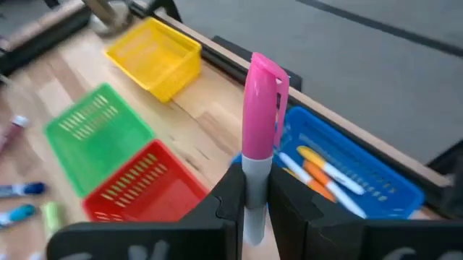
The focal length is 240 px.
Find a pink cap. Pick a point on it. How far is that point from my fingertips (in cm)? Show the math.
Where the fingertips would meet: at (254, 171), depth ≈ 10.9 cm
Pink cap: at (261, 137), depth ≈ 8.1 cm
Ahead = object depth - fingertip depth = 8.1 - 10.9 = -2.8 cm
Right of the fingertips ≈ 0.0 cm
Down from the fingertips ≈ -1.6 cm
Straight-line distance = sqrt(ahead^2 + right^2 + down^2) = sqrt((-2.8)^2 + 0.0^2 + (-1.6)^2) = 3.2 cm
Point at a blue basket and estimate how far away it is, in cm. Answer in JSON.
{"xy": [393, 198], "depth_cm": 22.9}
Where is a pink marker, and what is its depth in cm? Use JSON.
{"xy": [262, 87], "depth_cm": 7.6}
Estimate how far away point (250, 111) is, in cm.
7.9
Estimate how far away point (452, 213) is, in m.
0.23
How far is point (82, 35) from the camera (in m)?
0.55
